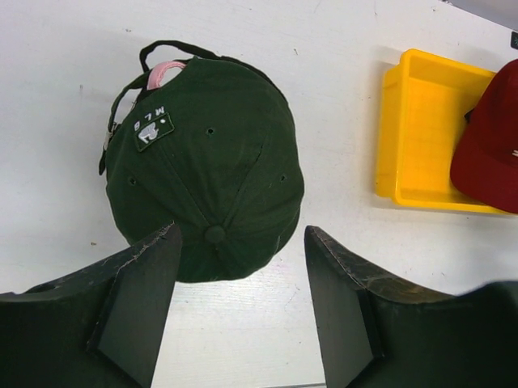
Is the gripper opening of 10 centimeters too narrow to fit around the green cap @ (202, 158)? yep
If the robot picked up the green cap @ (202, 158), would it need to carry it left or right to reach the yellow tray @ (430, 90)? right
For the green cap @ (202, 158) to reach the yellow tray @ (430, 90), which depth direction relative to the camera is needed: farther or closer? farther
